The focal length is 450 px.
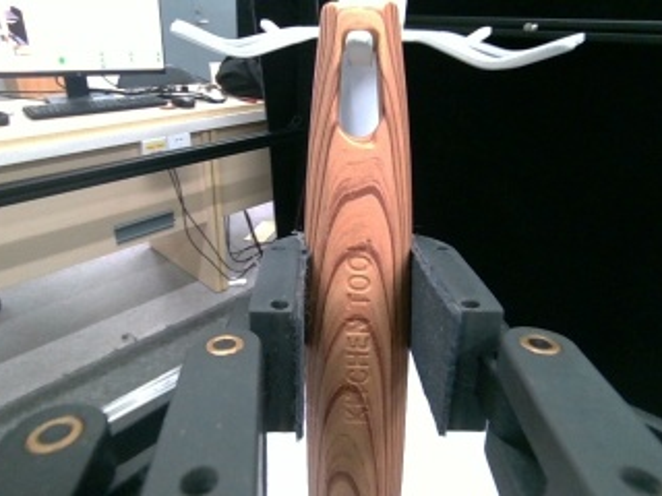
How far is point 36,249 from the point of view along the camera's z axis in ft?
4.09

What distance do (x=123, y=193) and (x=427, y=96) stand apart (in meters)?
0.95

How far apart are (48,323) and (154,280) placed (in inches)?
16.44

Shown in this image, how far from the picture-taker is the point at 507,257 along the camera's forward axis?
1.16m

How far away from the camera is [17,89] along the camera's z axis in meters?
1.58

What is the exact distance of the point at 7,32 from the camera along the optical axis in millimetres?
1299

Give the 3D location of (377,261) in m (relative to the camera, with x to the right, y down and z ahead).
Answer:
(0.010, 0.003, 0.103)

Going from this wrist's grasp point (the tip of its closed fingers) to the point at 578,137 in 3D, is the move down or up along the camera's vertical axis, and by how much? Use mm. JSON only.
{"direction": "up", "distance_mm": 241}

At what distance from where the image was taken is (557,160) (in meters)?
1.01

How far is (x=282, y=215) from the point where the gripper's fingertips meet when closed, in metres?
1.40

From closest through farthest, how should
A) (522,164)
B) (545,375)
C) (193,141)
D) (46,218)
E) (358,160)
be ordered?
(545,375) < (358,160) < (522,164) < (46,218) < (193,141)

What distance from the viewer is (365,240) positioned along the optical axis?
10.2 cm

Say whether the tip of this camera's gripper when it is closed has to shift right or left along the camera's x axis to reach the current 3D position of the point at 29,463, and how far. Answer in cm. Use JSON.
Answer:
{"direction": "left", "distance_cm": 4.0}

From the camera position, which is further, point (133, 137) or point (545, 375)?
point (133, 137)

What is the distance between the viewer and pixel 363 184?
0.331ft

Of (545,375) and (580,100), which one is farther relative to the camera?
(580,100)

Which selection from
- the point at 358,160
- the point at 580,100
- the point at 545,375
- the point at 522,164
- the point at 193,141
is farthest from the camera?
the point at 193,141

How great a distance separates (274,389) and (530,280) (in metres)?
1.18

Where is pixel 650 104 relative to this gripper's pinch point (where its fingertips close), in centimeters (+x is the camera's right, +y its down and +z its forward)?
(59.9, -28.0, 75.8)

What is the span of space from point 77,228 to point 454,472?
1.26 meters

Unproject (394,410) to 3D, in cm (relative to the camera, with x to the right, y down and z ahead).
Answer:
(1.5, 4.0, 11.0)

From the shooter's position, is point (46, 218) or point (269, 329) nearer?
point (269, 329)

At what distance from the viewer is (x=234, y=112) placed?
1.53 m

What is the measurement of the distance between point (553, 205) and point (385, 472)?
3.501 ft

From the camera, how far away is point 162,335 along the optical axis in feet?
5.06

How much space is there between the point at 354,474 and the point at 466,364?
0.157 feet

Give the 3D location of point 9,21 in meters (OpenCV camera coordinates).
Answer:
(-0.965, -0.680, 1.293)
